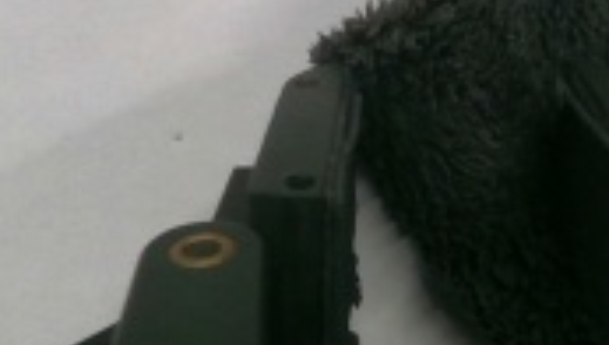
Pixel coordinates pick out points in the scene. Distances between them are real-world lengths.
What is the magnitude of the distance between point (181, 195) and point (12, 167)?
0.023 metres

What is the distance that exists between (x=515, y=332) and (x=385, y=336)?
0.022m

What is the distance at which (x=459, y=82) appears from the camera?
9.3 cm

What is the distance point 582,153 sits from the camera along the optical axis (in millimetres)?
85

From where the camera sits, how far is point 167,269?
66mm

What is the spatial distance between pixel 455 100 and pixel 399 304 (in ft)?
0.102

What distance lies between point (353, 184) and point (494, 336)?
0.026m

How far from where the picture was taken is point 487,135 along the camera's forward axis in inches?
3.65

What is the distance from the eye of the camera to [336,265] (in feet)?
0.241

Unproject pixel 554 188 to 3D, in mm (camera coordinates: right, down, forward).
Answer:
(31, 2, 93)

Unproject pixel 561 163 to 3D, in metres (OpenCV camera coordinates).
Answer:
(0.031, -0.001, 0.091)

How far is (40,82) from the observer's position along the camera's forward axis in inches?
4.39

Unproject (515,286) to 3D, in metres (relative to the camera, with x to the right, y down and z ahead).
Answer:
(0.026, 0.014, 0.092)

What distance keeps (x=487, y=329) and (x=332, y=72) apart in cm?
3.7

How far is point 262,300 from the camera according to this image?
0.063 m

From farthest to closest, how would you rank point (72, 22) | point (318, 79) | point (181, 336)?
point (72, 22), point (318, 79), point (181, 336)

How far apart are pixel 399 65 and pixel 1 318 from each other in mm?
59

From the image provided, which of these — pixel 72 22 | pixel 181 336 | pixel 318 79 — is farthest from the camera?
pixel 72 22

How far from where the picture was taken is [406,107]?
9.4 cm

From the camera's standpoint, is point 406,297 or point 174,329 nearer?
point 174,329

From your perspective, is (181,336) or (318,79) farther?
(318,79)

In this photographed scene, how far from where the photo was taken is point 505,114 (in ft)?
0.305

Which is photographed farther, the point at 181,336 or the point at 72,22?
the point at 72,22
